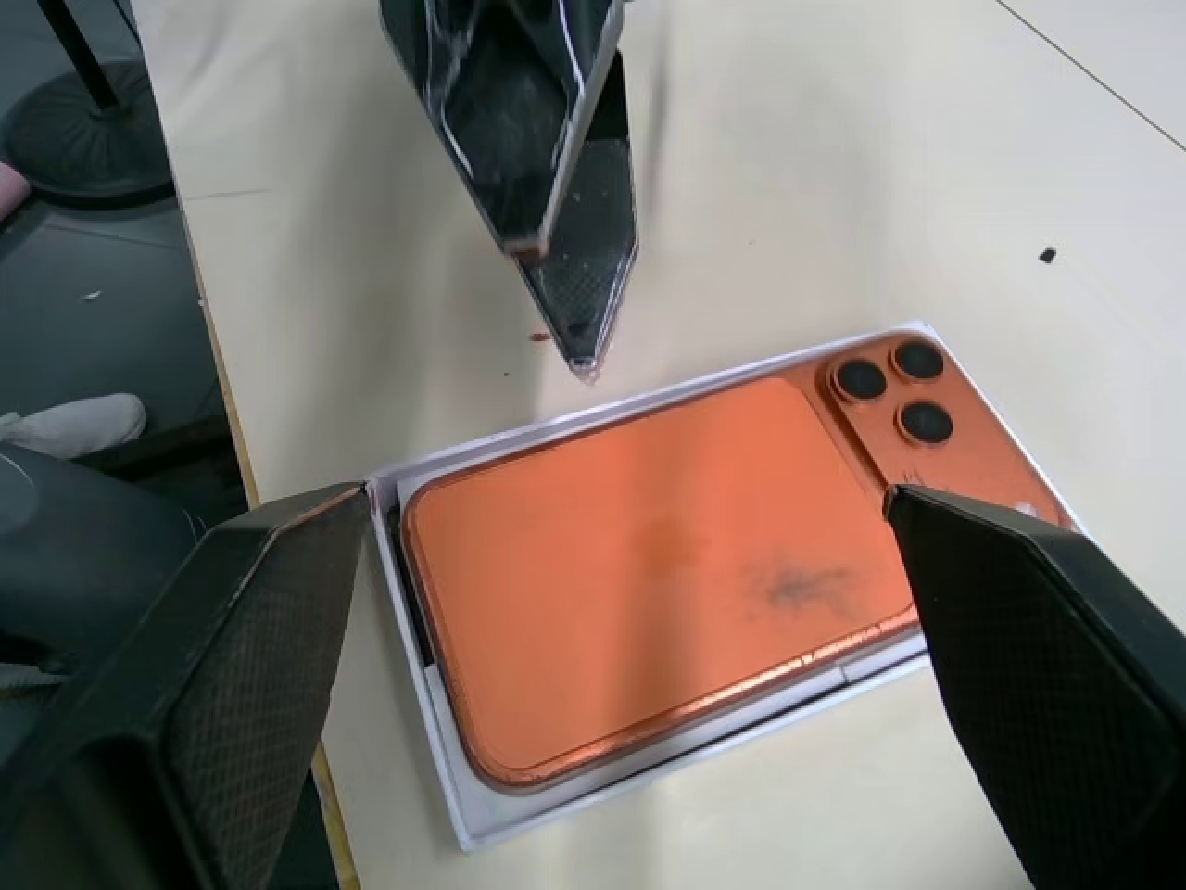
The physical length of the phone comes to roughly seventeen centimetres.
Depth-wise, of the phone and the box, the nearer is the box.
